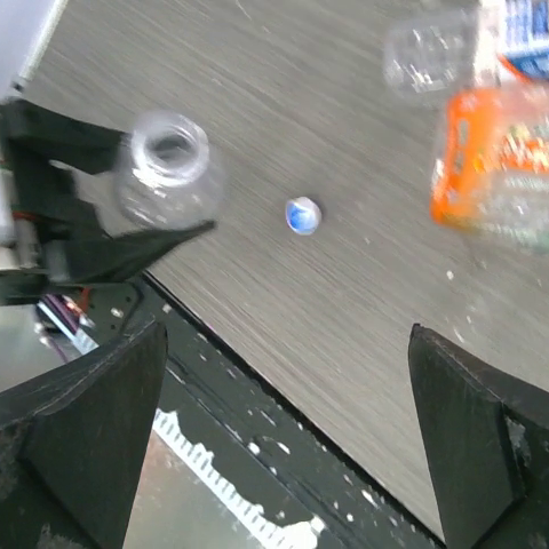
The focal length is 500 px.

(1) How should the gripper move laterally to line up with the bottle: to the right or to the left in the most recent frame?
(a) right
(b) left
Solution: a
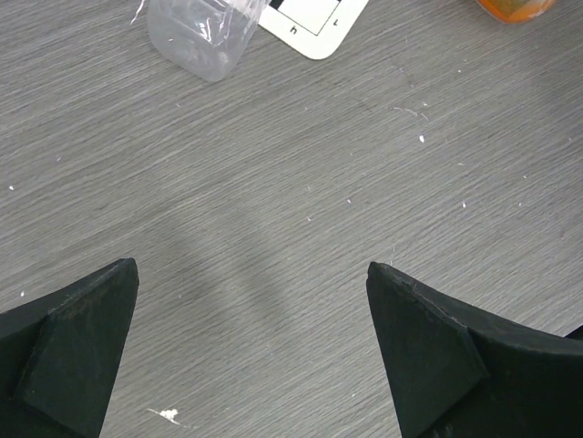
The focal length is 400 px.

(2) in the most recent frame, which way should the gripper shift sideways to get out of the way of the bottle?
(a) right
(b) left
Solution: a
